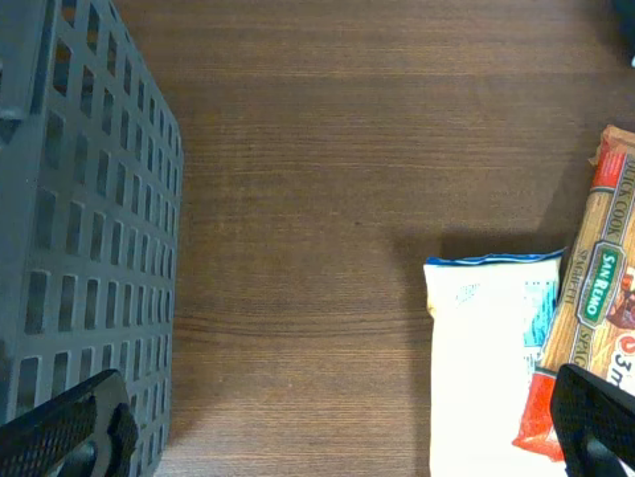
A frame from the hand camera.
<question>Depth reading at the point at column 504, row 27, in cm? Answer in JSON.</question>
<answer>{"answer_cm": 45.6}</answer>
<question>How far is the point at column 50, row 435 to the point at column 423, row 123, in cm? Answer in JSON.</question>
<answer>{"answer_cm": 42.9}</answer>
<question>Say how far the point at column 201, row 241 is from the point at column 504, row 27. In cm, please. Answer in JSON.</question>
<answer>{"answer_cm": 39.7}</answer>
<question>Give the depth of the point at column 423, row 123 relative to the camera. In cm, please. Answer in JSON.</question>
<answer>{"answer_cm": 44.3}</answer>
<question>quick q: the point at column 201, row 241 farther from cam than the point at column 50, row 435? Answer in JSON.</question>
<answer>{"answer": true}</answer>
